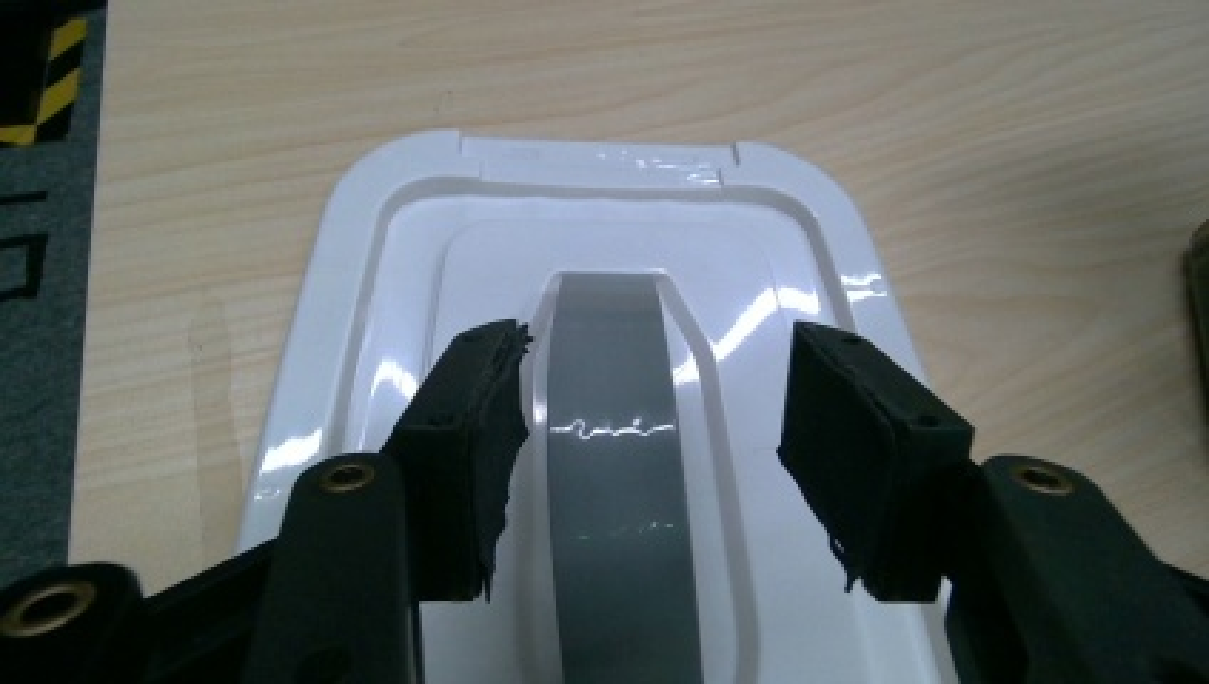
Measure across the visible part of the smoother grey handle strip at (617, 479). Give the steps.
Physical size: about 2.4 cm
Edges: (548, 486), (682, 474)
Apparent size = sqrt((682 - 548)^2 + (486 - 474)^2) = 135 px
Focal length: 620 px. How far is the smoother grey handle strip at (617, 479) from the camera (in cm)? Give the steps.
Distance from the camera = focal length * physical size / apparent size = 620 * 2.4 / 135 = 11.0 cm
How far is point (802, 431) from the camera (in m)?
0.10
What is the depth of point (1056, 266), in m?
0.21
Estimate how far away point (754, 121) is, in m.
0.24
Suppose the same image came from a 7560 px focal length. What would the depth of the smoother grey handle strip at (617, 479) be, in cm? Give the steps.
Distance from the camera = focal length * physical size / apparent size = 7560 * 2.4 / 135 = 134.4 cm
